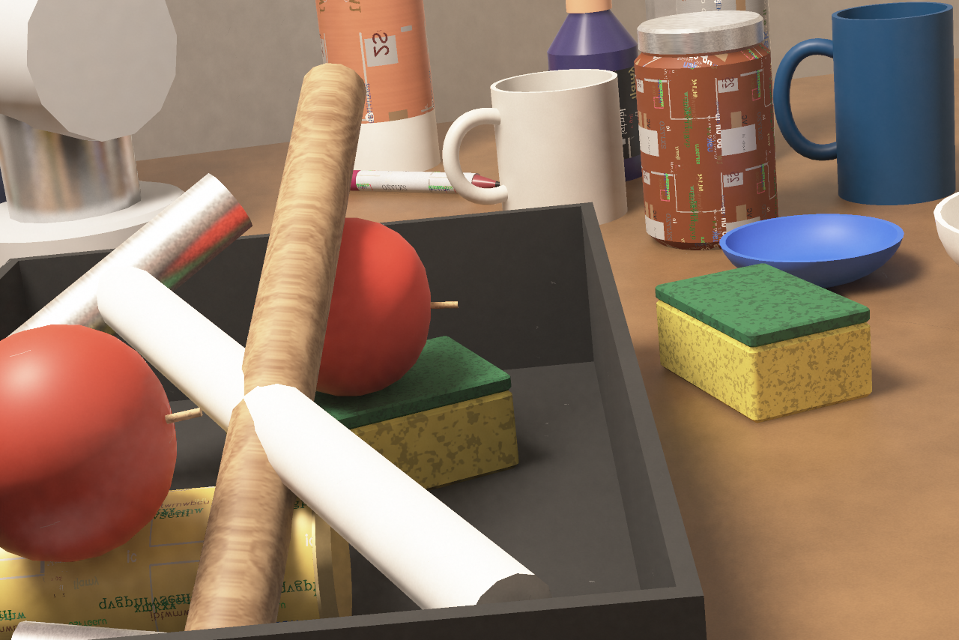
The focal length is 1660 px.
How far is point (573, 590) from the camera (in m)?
0.535
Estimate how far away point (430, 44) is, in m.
4.450
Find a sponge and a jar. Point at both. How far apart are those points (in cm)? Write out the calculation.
Sponge: pixel (765, 341), depth ≈ 65.4 cm
Jar: pixel (705, 126), depth ≈ 88.9 cm
Difference across the image ≈ 11.2 cm
Depth difference = 88.9 - 65.4 = 23.5 cm
Total distance = sqrt(difference across the image^2 + depth difference^2) = sqrt(11.2^2 + 23.5^2) = 26.0 cm
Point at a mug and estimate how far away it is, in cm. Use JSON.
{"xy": [884, 102], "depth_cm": 95.1}
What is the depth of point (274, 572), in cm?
47.1
